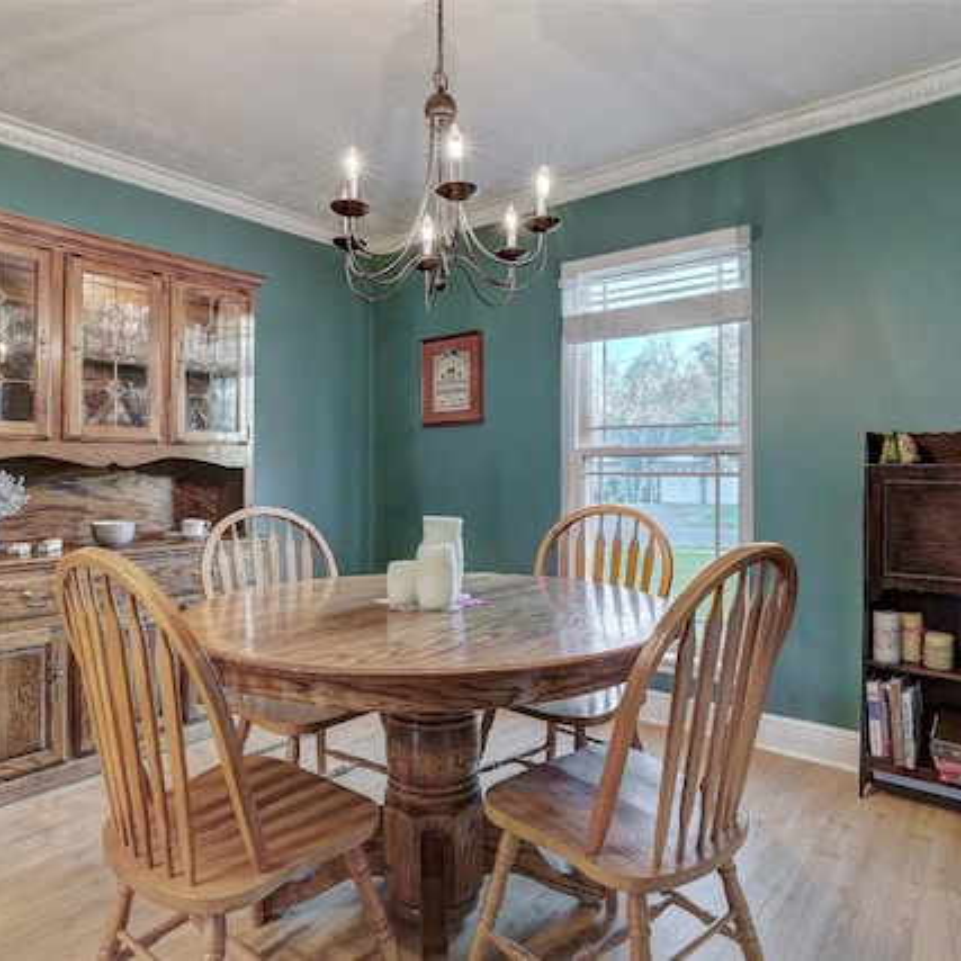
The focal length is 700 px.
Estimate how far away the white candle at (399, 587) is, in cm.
177.0
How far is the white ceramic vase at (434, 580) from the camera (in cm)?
172.9
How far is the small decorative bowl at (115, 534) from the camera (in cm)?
278.7
